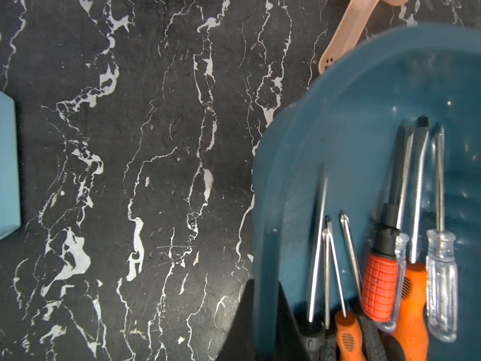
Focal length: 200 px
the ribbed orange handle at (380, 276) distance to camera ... 5.5 in
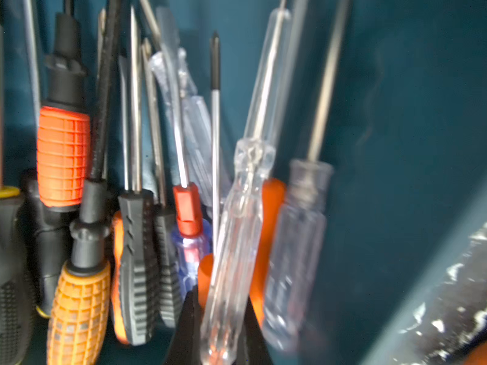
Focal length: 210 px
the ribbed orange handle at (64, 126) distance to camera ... 3.3 in
